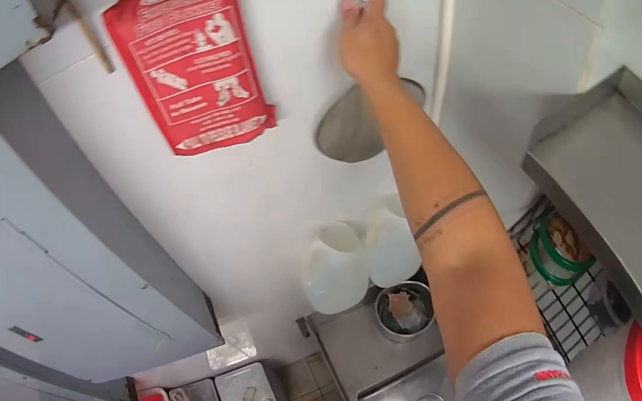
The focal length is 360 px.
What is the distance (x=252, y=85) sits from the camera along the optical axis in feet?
1.455

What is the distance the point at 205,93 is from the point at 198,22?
0.100 metres

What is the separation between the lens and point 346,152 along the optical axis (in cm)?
63.2

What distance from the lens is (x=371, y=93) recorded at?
1.336 feet

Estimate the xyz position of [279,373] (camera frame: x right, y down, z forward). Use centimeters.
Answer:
(-20.0, 94.3, 177.0)

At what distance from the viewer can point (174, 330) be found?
2.107 feet

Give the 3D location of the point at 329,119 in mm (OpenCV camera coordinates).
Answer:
(15, -130, 573)

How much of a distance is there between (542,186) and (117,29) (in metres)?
0.546

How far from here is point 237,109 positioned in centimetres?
45.5

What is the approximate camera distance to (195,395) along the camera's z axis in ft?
4.554

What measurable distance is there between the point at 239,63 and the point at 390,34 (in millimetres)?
199

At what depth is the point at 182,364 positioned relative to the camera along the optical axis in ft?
4.633

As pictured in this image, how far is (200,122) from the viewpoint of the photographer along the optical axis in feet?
1.486

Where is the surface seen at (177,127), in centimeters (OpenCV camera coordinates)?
(-19.2, -9.9, 44.7)

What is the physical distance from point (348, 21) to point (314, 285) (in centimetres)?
63.5

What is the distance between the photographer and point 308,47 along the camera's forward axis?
474mm
